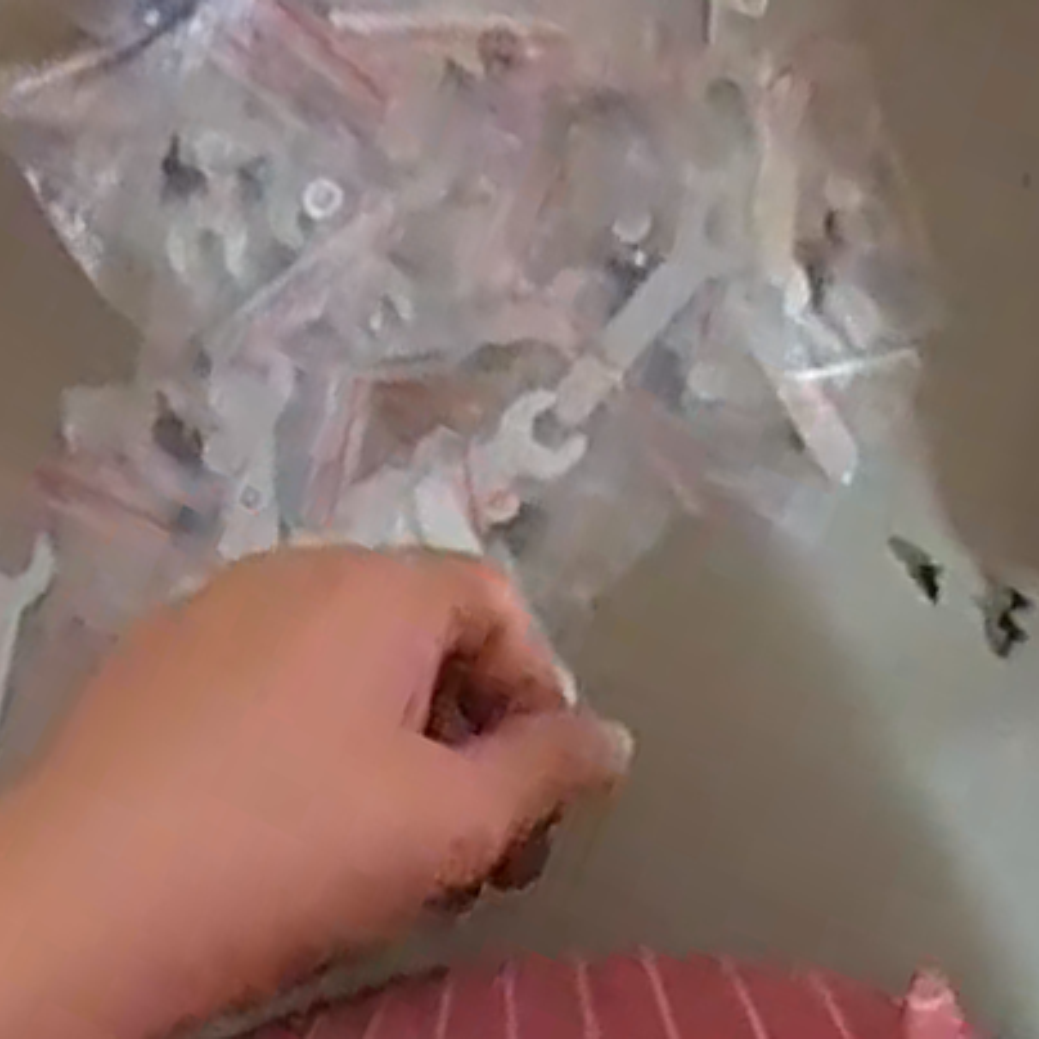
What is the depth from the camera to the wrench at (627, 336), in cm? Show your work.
Edges: (714, 202), (484, 469)
Real span parallel to the image plane: about 8.8 cm
Span in the image = sqrt((714 - 484)^2 + (469 - 202)^2) = 352 px
Focal length: about 1830 px
Depth = focal length * real span / span in the image = 1830 * 8.8 / 352 = 45.8 cm
